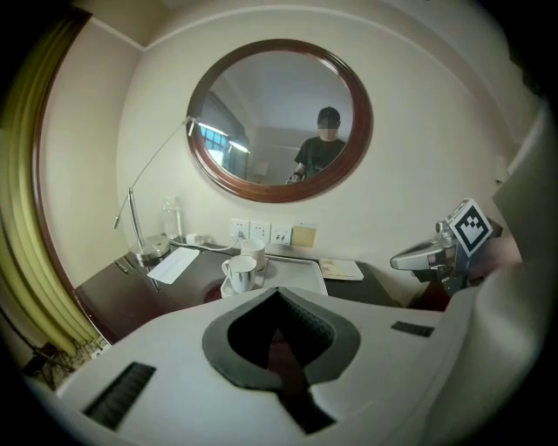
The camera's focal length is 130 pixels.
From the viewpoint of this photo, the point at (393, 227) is 519 mm away.
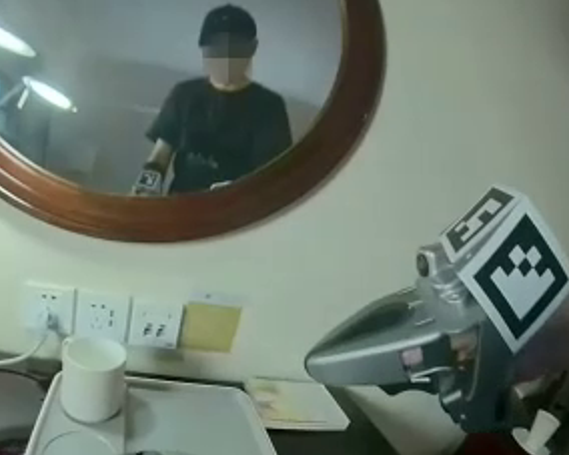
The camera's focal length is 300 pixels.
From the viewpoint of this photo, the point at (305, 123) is 535 mm away.
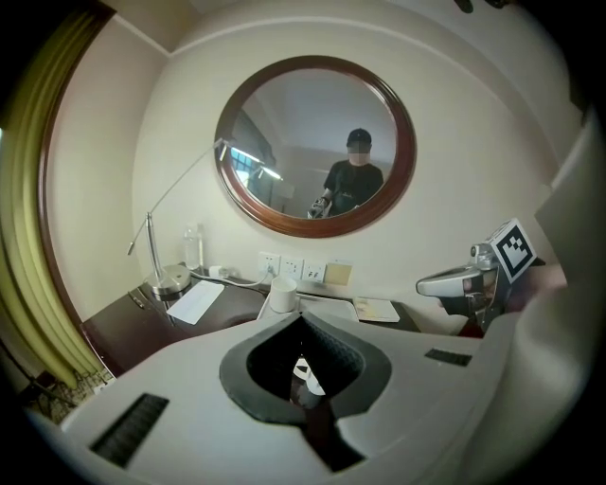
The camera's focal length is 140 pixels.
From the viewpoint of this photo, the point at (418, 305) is 571 mm away.
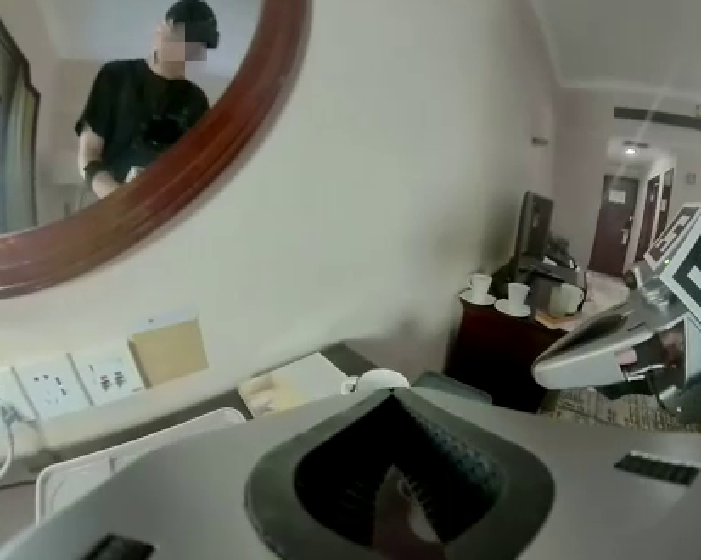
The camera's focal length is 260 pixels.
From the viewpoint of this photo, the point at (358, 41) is 402 mm away.
